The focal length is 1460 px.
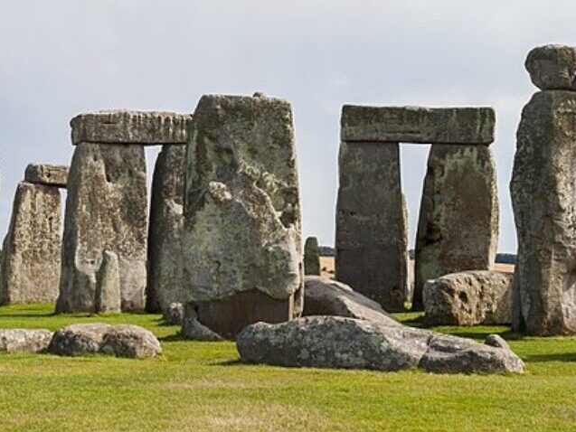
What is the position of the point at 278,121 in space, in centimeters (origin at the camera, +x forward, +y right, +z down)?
(2130, -15, -138)

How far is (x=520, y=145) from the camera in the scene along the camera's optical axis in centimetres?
2264

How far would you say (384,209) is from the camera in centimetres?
3312

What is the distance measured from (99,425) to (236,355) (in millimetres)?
5756

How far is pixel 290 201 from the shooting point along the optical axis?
21250 millimetres

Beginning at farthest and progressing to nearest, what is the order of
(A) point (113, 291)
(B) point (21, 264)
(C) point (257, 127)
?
(B) point (21, 264)
(A) point (113, 291)
(C) point (257, 127)

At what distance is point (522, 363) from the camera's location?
1519 cm

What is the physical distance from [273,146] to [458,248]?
12819mm

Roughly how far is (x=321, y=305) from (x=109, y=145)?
1084 centimetres

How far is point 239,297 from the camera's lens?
2066cm

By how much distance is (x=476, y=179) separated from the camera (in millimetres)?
33624

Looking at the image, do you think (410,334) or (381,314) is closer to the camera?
(410,334)

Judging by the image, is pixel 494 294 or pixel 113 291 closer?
pixel 494 294

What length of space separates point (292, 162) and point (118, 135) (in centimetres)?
1173

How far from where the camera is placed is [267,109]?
21.3 meters

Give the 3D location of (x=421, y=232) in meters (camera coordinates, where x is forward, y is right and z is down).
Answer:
(34.16, 3.14, 0.39)

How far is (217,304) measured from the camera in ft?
67.7

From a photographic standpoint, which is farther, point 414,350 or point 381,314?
point 381,314

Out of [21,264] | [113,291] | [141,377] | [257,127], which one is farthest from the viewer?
[21,264]

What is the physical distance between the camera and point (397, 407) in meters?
12.4

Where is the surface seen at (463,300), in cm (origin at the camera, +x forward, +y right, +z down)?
(2439, 294, 142)

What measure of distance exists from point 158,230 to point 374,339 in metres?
19.1

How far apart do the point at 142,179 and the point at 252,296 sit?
12904 millimetres
